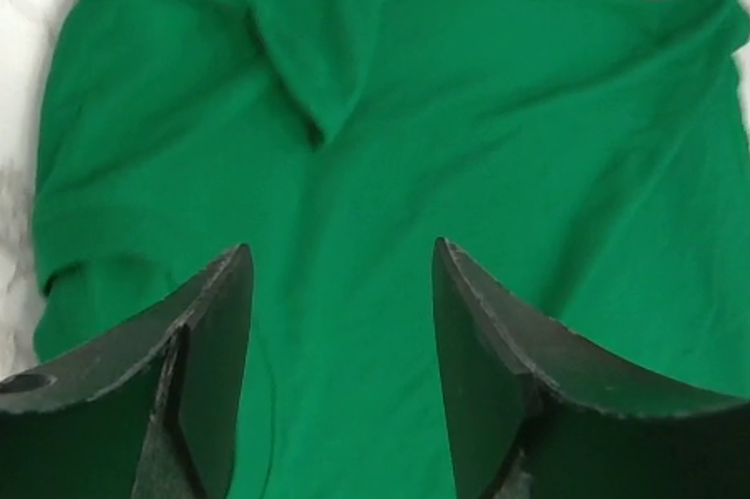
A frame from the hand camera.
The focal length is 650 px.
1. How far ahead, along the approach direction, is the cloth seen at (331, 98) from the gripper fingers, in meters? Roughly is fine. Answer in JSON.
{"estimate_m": 0.14}
